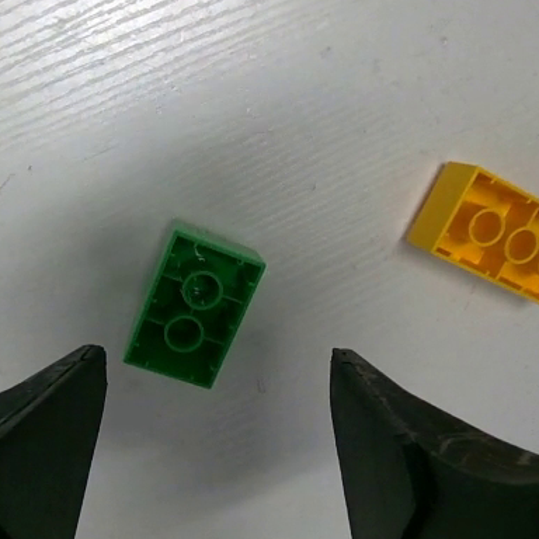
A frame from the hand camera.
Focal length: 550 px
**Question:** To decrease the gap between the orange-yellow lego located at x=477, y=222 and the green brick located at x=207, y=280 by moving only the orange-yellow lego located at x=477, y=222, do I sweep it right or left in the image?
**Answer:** left

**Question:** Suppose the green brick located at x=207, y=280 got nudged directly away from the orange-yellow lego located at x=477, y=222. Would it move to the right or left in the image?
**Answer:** left

